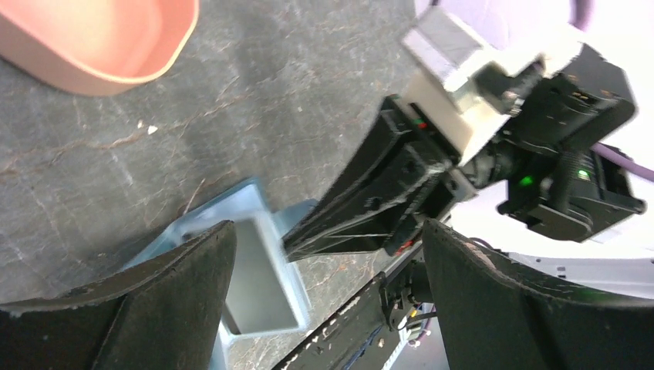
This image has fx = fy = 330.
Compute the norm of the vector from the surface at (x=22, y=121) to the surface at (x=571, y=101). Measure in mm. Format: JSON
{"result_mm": 293}
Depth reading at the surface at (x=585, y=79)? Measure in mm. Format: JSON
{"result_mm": 188}
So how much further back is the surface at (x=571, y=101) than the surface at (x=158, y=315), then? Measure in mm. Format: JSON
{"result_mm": 110}
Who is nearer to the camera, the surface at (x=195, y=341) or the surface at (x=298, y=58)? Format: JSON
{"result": "surface at (x=195, y=341)"}
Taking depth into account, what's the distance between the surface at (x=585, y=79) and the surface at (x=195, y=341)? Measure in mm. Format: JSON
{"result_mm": 232}
